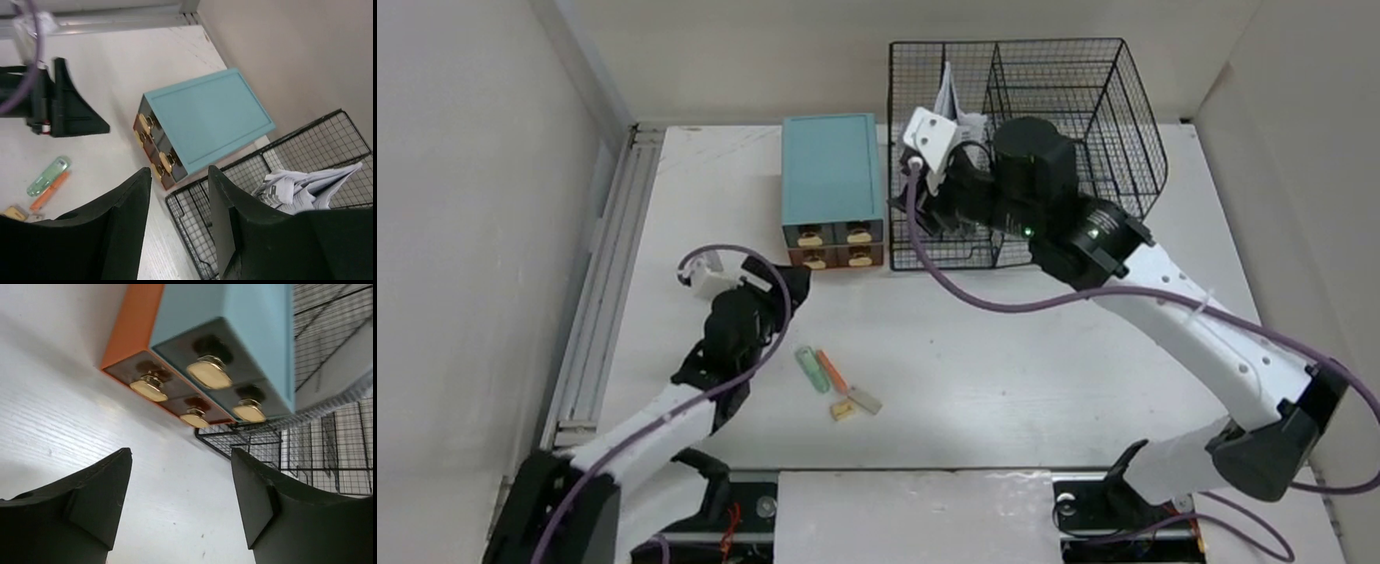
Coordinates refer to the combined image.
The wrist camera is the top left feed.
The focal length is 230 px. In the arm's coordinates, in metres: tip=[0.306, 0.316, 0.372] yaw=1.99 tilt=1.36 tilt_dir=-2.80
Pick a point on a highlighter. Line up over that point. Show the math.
Highlighter: at (50, 190)
Where the gripper would land: (120, 228)
Gap right in the image ≈ -0.131 m
Gap up in the image ≈ 0.056 m
Image right, in the arm's axes = (cos(yaw), sin(yaw)) = (cos(1.99), sin(1.99)) = (-0.407, 0.913)
Image up, in the arm's axes = (-sin(yaw), cos(yaw)) = (-0.913, -0.407)
Move = gap right × image right + gap up × image up = -0.131 × (-0.407, 0.913) + 0.056 × (-0.913, -0.407) = (0.002, -0.142) m
New position = tip + move = (0.306, 0.316) + (0.002, -0.142) = (0.308, 0.174) m
Distance to move = √(0.002² + (-0.142)²) = 0.142 m
Lined up already (within 0.02 m)? 0.142 ≥ 0.02, so no
